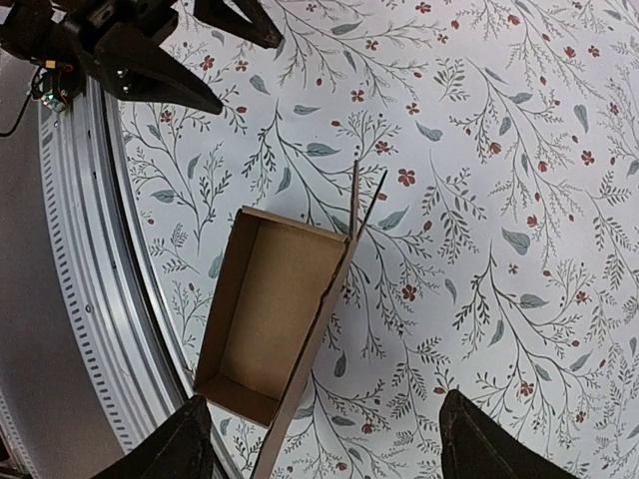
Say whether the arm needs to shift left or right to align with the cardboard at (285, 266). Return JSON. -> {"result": "left"}
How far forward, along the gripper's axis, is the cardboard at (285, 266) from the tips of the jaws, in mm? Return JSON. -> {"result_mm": 213}
